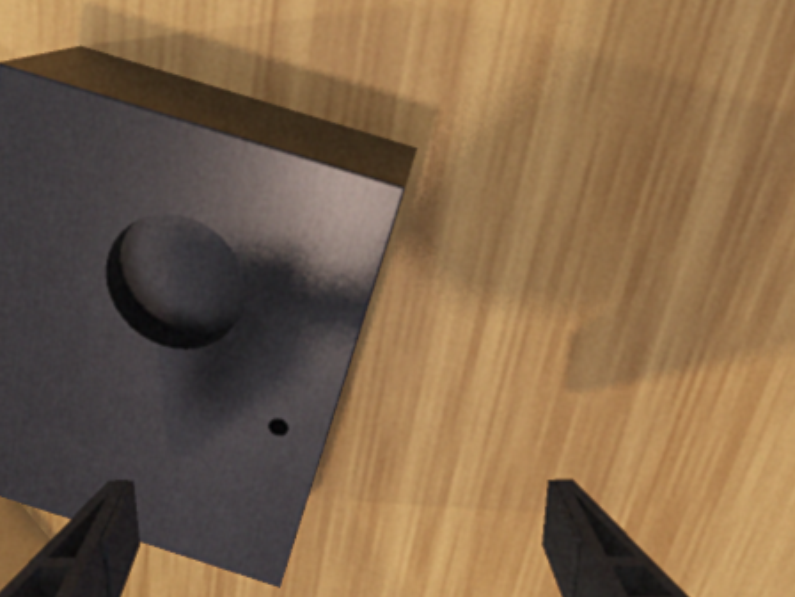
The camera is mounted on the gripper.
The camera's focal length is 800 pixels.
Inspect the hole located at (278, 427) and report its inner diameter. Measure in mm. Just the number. 5
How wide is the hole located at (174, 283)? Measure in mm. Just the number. 33
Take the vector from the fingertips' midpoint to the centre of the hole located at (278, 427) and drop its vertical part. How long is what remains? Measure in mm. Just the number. 20
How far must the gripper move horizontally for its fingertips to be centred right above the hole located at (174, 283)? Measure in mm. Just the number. 60
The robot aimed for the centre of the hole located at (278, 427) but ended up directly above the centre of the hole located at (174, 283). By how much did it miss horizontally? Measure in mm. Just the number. 43
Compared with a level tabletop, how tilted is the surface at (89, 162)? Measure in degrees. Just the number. 0
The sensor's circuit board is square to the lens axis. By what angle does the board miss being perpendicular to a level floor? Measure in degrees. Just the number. 67
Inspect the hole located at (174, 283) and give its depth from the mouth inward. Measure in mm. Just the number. 8
